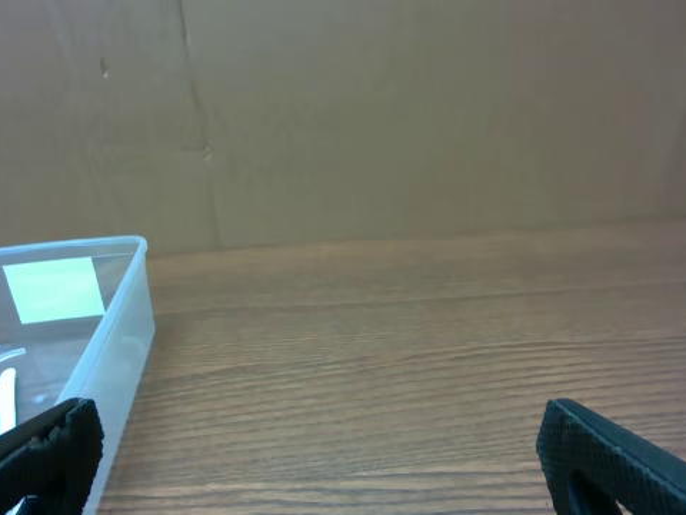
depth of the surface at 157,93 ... 54 centimetres.
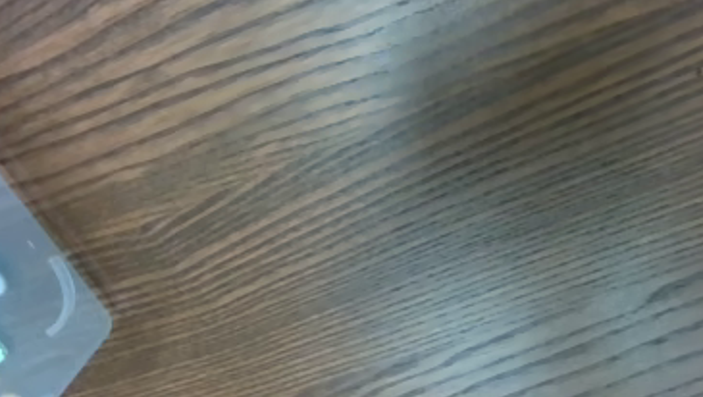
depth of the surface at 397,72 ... 21 centimetres.
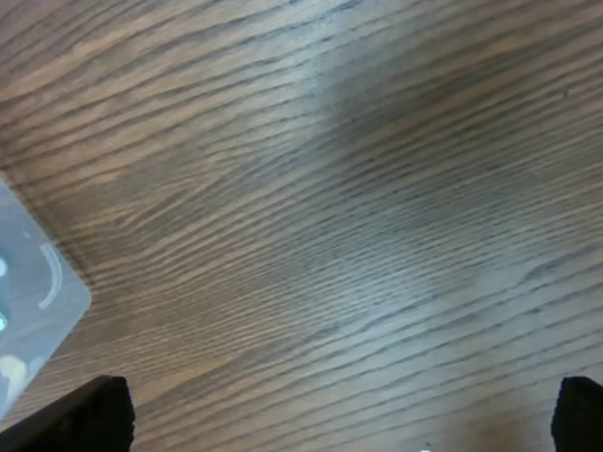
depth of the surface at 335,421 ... 28 centimetres.
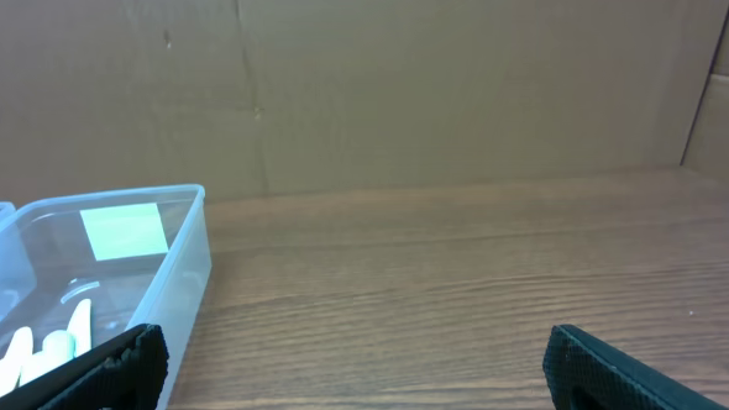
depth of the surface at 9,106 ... 54 centimetres.
